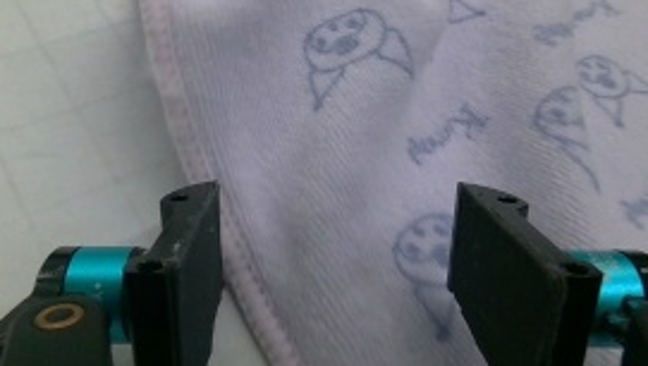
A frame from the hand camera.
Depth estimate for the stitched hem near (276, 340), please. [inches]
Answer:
3.7 inches.
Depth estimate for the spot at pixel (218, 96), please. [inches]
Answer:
4.4 inches.
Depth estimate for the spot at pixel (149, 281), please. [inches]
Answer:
2.6 inches.
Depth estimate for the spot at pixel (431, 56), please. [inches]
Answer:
5.9 inches.
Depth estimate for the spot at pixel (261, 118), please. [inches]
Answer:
4.4 inches.
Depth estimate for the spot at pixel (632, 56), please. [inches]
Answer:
7.1 inches.
